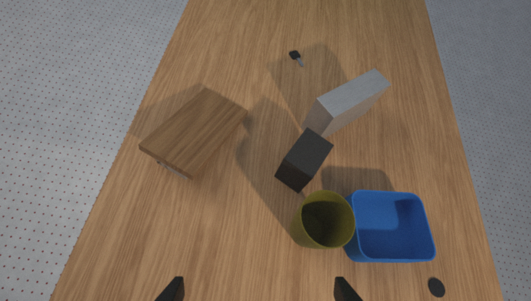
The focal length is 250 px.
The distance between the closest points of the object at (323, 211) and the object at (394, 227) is 26 mm.
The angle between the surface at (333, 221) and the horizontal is 83 deg.
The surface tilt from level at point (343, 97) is 0 deg.
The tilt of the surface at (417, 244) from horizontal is 90 deg.
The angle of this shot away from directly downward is 28 deg.
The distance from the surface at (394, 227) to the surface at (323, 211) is 119 mm.
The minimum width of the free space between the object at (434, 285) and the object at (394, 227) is 29 mm.
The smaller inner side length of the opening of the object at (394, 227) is 82 mm.
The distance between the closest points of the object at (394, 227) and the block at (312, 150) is 56 mm.
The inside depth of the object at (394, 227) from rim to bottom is 36 mm.
